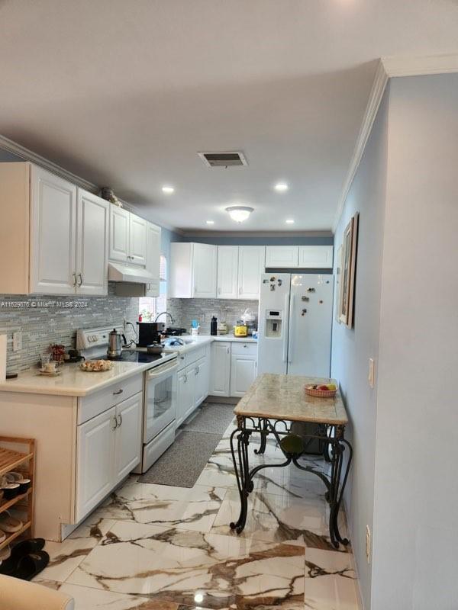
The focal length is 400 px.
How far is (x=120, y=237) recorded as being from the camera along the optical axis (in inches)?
136

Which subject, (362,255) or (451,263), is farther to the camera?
(362,255)

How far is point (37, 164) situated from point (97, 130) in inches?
29.3

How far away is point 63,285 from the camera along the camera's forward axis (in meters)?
2.68

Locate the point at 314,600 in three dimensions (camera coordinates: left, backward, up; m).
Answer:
(-0.41, -1.91, -1.43)

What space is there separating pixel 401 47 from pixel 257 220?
3.47 meters

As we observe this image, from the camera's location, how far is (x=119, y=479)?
279 cm

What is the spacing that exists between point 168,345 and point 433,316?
3001 millimetres

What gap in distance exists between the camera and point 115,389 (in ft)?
8.80

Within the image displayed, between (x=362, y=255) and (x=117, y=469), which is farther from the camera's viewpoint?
(x=117, y=469)

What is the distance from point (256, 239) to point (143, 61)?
4341 mm

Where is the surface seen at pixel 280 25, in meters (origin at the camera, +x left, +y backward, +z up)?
(-0.18, -1.41, 1.00)

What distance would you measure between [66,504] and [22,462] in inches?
13.7

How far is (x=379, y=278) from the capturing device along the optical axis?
65.2 inches

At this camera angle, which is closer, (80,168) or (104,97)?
(104,97)

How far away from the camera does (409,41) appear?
1.47 meters

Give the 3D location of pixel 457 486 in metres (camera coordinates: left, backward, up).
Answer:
(-0.91, -1.57, -0.72)

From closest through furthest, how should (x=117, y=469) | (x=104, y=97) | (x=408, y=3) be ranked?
1. (x=408, y=3)
2. (x=104, y=97)
3. (x=117, y=469)

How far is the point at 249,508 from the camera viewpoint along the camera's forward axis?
274cm

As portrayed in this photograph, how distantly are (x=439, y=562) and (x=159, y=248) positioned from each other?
142 inches

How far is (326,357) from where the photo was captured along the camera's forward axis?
4879 mm

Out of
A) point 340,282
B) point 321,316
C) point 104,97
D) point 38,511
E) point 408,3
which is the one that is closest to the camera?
point 408,3

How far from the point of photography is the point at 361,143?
2.36 m
